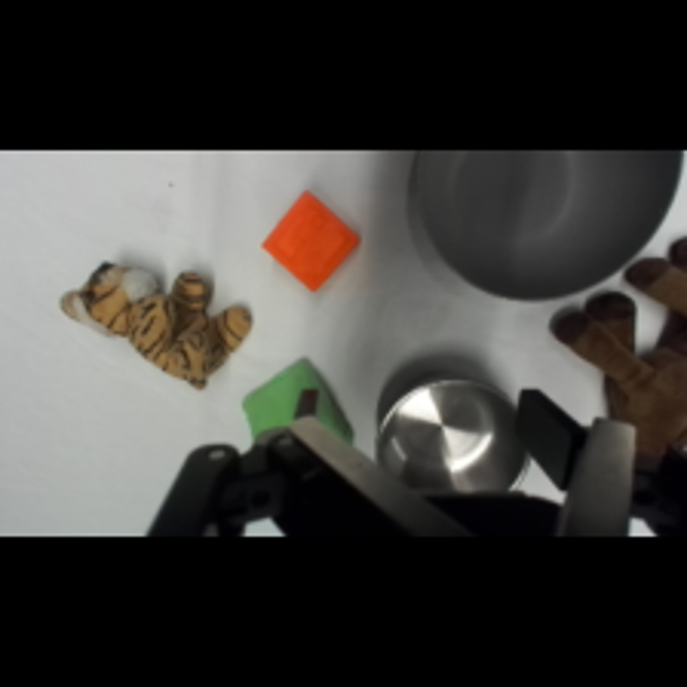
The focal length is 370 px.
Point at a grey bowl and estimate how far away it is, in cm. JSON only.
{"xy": [522, 225], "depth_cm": 31.3}
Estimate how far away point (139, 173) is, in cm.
32.8
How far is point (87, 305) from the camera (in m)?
0.321
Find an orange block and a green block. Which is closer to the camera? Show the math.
Orange block: pixel (311, 240), depth ≈ 28.5 cm
Green block: pixel (274, 403), depth ≈ 34.9 cm
Comparison: 28.5 < 34.9
Closer to the camera: orange block
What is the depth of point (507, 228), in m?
0.314
